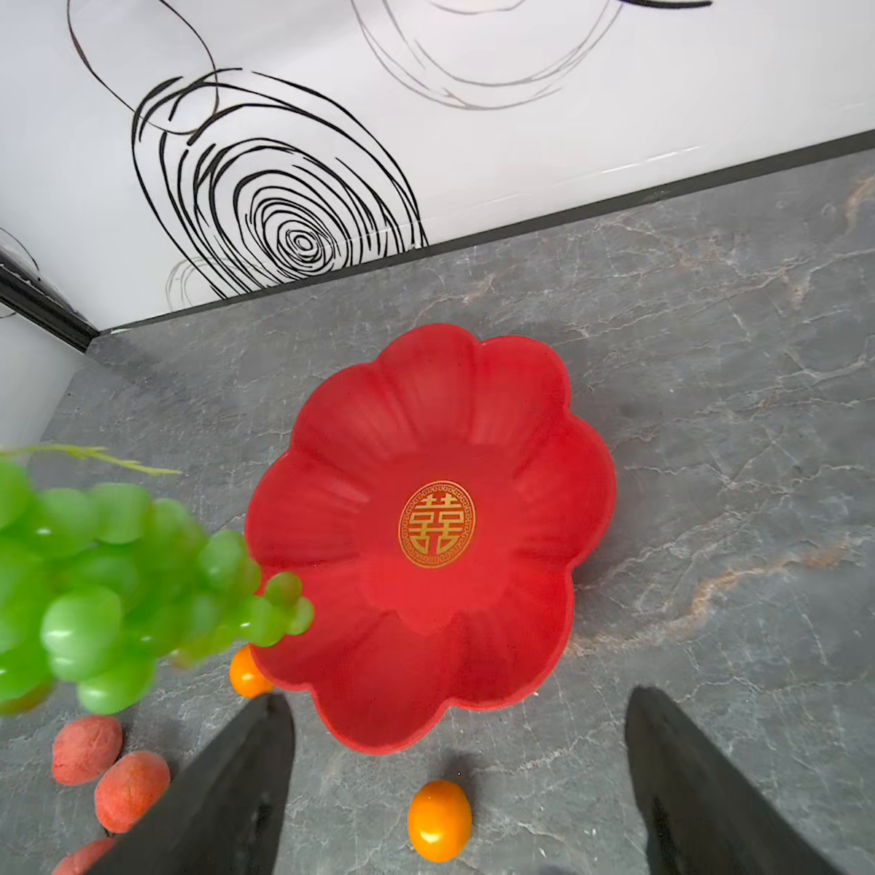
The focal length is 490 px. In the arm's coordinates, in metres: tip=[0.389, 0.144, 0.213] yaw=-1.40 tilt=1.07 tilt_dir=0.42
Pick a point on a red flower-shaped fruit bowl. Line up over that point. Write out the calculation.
Red flower-shaped fruit bowl: at (440, 490)
Going straight down, the gripper lands at: (614, 739)
Gap right in the image ~ -0.097 m
Gap up in the image ~ 0.150 m
Image right, in the arm's axes = (cos(yaw), sin(yaw)) = (cos(-1.40), sin(-1.40)) = (0.170, -0.985)
Image up, in the arm's axes = (-sin(yaw), cos(yaw)) = (0.985, 0.170)
Move = gap right * image right + gap up * image up = -0.097 * (0.170, -0.985) + 0.150 * (0.985, 0.170) = (0.131, 0.121) m
Goal = tip + move = (0.389, 0.144) + (0.131, 0.121) = (0.520, 0.265) m
Length of the move = sqrt(0.131**2 + 0.121**2) = 0.178 m
Lined up already (within 0.02 m)? 0.178 >= 0.02, so no
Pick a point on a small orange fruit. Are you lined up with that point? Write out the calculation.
Small orange fruit: at (246, 679)
Going straight down, the gripper lands at: (614, 739)
Gap right in the image ~ -0.227 m
Gap up in the image ~ 0.036 m
Image right, in the arm's axes = (cos(yaw), sin(yaw)) = (cos(-1.40), sin(-1.40)) = (0.170, -0.985)
Image up, in the arm's axes = (-sin(yaw), cos(yaw)) = (0.985, 0.170)
Move = gap right * image right + gap up * image up = -0.227 * (0.170, -0.985) + 0.036 * (0.985, 0.170) = (-0.003, 0.230) m
Goal = tip + move = (0.389, 0.144) + (-0.003, 0.230) = (0.386, 0.374) m
Length of the move = sqrt((-0.003)**2 + 0.230**2) = 0.230 m
Lined up (within 0.02 m)? 0.230 >= 0.02, so no
